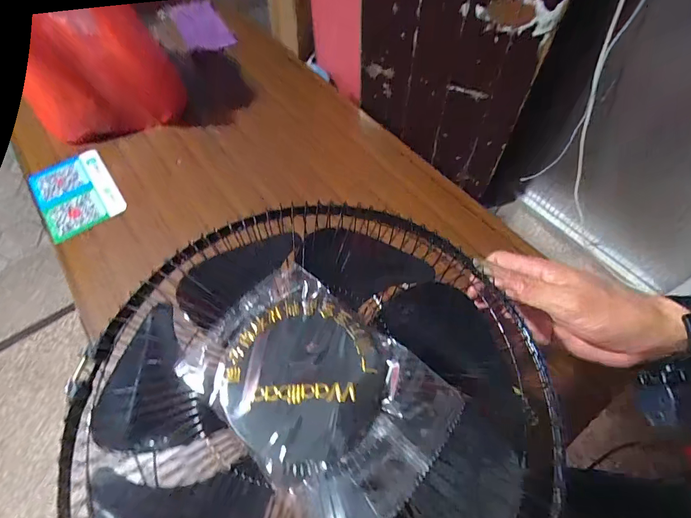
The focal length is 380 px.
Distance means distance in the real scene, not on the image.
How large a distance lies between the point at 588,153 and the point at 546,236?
0.327 meters

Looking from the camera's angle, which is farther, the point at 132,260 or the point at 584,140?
the point at 584,140

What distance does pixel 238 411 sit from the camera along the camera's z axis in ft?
0.684

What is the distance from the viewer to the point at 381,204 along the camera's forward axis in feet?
2.130

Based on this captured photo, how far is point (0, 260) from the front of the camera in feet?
4.459

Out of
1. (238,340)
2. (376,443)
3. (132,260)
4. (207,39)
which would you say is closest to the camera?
(376,443)

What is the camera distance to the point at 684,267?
118.2cm

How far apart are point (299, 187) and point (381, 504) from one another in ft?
1.736

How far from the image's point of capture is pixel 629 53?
97.5cm

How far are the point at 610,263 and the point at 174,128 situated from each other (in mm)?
1411

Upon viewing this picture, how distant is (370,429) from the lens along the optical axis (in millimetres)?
204

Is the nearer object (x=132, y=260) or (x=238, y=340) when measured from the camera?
(x=238, y=340)

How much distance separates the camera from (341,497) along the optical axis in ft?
0.615

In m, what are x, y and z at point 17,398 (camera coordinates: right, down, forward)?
(-0.996, 0.422, 1.149)

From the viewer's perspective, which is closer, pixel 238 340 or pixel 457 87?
pixel 238 340

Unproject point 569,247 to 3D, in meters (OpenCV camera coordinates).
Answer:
(0.826, -0.043, 1.400)

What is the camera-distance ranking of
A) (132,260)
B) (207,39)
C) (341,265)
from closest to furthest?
(341,265) < (132,260) < (207,39)

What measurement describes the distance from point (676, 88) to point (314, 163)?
1.161 meters

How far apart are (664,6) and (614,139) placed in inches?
15.01

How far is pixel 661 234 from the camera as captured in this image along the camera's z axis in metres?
1.283

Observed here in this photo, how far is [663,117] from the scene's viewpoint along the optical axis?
3.843 feet

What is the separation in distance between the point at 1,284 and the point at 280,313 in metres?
1.544

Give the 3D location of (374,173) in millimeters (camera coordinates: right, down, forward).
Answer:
(48, -146, 644)
